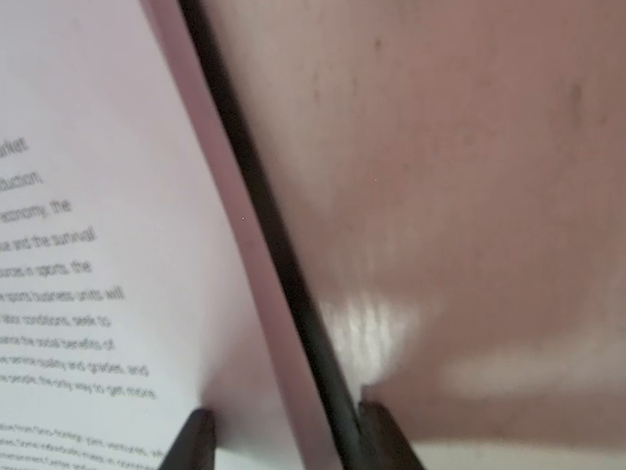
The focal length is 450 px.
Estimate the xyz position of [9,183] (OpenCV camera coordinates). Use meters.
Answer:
(-0.063, -0.010, 0.088)

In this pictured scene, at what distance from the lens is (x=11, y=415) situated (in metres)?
0.14

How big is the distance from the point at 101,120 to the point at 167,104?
14mm

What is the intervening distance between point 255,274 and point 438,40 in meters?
0.05

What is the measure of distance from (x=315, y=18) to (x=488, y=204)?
0.04 m

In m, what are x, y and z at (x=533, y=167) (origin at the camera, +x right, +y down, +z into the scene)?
(0.031, -0.009, 0.065)

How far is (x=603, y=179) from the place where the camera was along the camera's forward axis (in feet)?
0.21

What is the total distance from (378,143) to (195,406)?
7.5cm

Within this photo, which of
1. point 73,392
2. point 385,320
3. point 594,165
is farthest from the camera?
point 73,392

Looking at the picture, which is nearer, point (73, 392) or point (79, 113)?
point (79, 113)

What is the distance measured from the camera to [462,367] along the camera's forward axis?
8.6cm

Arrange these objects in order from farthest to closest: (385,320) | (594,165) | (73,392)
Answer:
1. (73,392)
2. (385,320)
3. (594,165)

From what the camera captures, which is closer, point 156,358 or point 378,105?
point 378,105

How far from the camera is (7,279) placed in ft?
0.34

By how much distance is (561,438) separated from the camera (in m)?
0.09

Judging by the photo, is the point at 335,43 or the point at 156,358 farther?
the point at 156,358

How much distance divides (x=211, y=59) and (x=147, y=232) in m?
0.04

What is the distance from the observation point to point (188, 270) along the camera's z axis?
3.51 inches

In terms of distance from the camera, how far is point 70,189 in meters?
0.09

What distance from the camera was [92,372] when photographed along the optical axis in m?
0.11

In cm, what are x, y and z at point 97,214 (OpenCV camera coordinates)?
(-4.3, -0.4, 8.6)

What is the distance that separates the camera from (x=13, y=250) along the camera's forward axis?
0.10m

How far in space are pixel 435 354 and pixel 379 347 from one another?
0.01m
